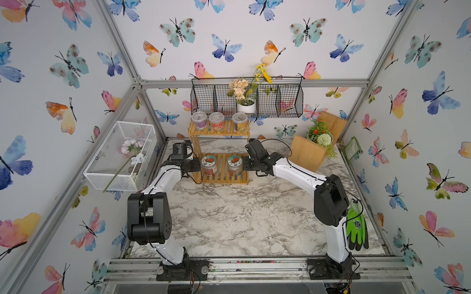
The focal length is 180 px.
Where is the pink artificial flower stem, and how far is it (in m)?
(130, 147), 0.756 m
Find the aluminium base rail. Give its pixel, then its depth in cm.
(380, 270), 76.4 cm
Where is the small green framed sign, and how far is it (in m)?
(353, 147), 1.121 m
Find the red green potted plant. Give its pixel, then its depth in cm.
(318, 134), 93.9 cm
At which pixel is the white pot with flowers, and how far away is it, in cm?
(244, 90), 83.7 cm
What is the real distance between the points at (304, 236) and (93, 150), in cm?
91.2
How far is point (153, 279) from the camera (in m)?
0.74
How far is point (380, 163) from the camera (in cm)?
91.1
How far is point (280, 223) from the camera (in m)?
0.88
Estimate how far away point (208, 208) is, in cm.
93.2
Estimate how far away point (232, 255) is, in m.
0.80
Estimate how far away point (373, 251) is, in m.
0.80
